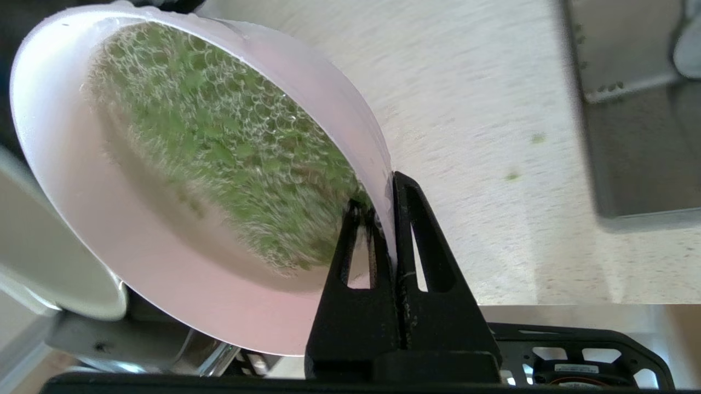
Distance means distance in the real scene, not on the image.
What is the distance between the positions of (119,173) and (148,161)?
1.5 centimetres

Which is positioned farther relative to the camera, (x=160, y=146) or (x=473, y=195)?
(x=473, y=195)

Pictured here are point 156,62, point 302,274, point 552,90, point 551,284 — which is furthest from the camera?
point 551,284

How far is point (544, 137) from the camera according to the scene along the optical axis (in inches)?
10.98

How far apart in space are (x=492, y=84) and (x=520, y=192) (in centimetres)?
10.0

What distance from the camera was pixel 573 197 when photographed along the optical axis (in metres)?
0.297

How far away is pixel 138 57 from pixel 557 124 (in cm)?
27.8

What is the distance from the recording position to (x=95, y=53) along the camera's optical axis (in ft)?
0.436

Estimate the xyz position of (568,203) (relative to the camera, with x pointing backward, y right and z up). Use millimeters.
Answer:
(-301, 187, -5)

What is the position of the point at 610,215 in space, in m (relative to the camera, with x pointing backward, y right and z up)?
(-0.294, 0.218, -0.015)

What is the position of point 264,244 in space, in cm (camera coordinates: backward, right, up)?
(-19.1, -4.7, -2.5)

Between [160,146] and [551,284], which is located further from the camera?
[551,284]

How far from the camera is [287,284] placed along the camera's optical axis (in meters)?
0.193

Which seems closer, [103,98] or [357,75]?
[103,98]

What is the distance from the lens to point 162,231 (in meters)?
0.192

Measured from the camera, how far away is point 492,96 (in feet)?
0.896

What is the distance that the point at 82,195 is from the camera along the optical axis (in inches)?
6.56

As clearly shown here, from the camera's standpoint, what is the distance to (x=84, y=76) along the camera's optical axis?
0.463ft

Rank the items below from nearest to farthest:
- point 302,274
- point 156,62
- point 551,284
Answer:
point 156,62 → point 302,274 → point 551,284

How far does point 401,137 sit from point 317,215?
0.174 m

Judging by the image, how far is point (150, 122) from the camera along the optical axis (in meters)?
0.163

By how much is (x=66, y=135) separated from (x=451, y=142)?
0.258 metres
